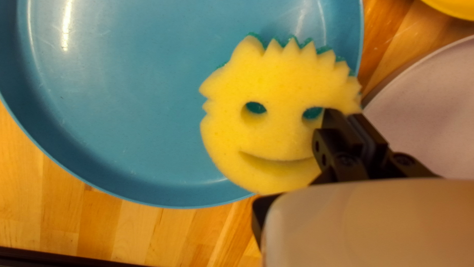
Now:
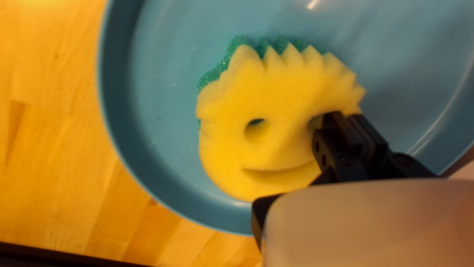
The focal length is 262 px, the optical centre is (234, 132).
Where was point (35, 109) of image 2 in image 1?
out of view
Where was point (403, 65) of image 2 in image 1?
[269, 20]
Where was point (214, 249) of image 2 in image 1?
[164, 236]
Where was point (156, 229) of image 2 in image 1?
[100, 217]
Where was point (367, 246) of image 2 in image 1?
on the gripper
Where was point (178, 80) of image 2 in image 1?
[72, 60]
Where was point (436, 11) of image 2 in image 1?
out of view
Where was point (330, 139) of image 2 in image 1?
on the gripper
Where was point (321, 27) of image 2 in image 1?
out of view
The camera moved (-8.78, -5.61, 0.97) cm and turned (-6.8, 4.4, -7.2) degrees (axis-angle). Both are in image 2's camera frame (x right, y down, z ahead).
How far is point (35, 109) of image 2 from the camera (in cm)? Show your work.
Same point in image 1: out of view, so can't triangulate
Depth by eye ~ 16.7 cm
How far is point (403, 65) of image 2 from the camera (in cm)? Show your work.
Same point in image 1: (269, 20)
Lens distortion: small
With the camera's turn undone = (269, 20) rotated by (6.8, -4.4, 7.2) degrees = (267, -13)
Disparity in x = 267 - 403 = -136 px
Pixels from centre = 267 - 234 = 33 px
Depth = (focal length * move right - pixels from centre * move ahead) / disparity = (262 * (-8.78) - 33 * 0.97) / (-136) = (-2300.36 - 32.01) / (-136) = -2332.37 / (-136) = 17.1 cm
